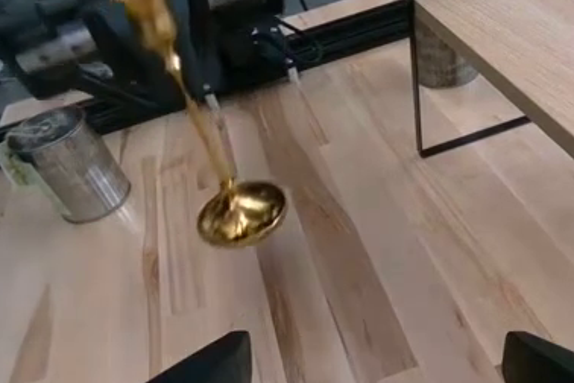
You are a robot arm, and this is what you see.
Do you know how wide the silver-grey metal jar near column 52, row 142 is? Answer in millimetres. 68
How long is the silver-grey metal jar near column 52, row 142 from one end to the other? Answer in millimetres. 115
